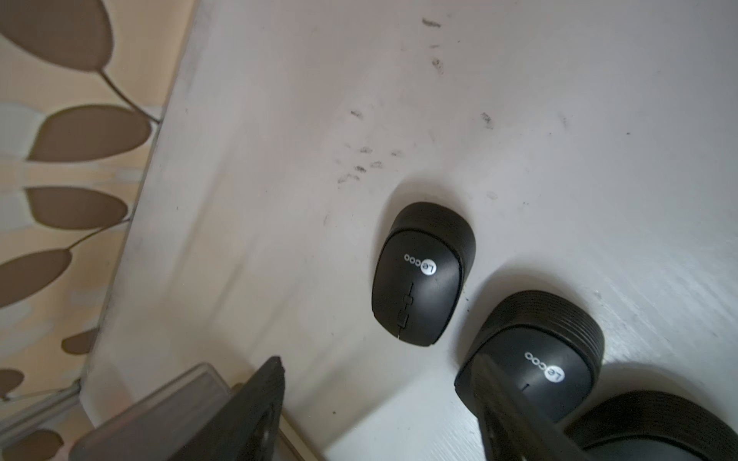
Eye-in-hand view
Can you tell how far the point at [403, 67] is from the camera? -> 17.3 centimeters.
In this picture, how far from the camera is the mouse located at [423, 275]? -> 16.2 centimeters.
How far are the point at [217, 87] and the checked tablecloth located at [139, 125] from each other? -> This image doesn't seem to have a checked tablecloth in it.
